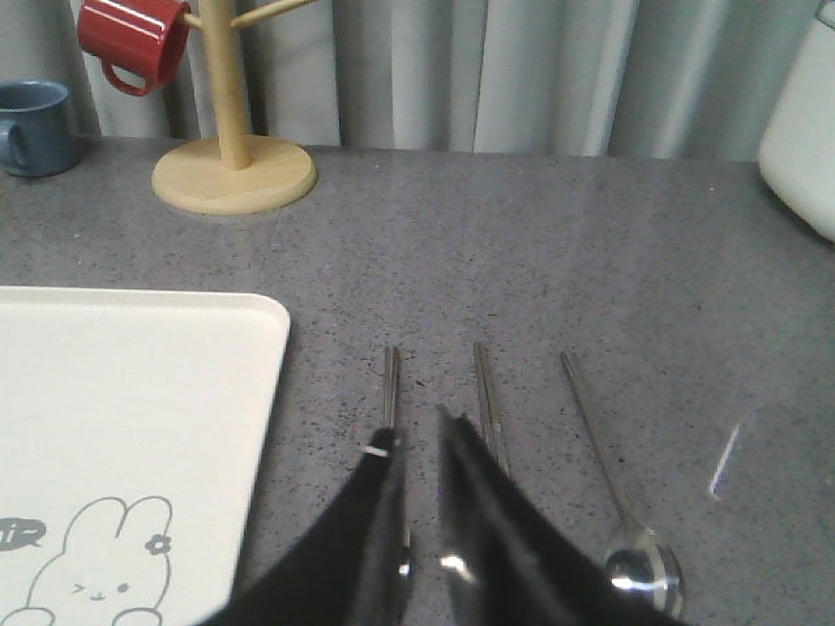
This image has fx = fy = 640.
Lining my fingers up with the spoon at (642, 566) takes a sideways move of 10.6 centimeters to the right.
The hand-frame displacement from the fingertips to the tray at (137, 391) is 17.0 centimeters to the left, 11.7 centimeters down and 24.3 centimeters forward.
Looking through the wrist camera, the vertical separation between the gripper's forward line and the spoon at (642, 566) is 15.9 centimeters down.
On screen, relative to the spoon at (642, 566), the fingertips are higher.
